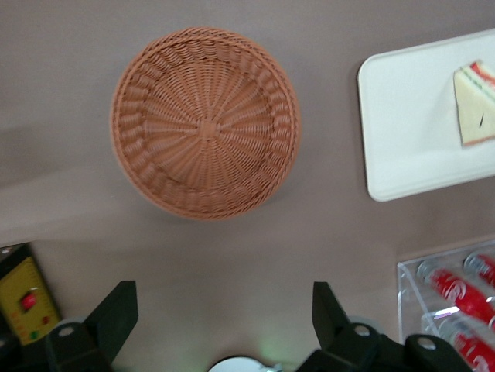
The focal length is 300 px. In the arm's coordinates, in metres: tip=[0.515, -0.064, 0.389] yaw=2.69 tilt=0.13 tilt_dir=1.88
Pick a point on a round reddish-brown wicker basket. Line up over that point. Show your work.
Round reddish-brown wicker basket: at (205, 119)
Where the gripper would land: (221, 164)
Gap right in the image ≈ -0.024 m
Gap up in the image ≈ 0.076 m
Image right, in the arm's axes = (cos(yaw), sin(yaw)) = (cos(2.69), sin(2.69)) = (-0.900, 0.436)
Image up, in the arm's axes = (-sin(yaw), cos(yaw)) = (-0.436, -0.900)
Move = gap right * image right + gap up * image up = -0.024 * (-0.900, 0.436) + 0.076 * (-0.436, -0.900) = (-0.012, -0.079) m
New position = tip + move = (0.515, -0.064) + (-0.012, -0.079) = (0.503, -0.143) m
Distance to move = sqrt((-0.012)^2 + (-0.079)^2) = 0.080 m
Lined up already (within 0.02 m)? 0.080 >= 0.02, so no
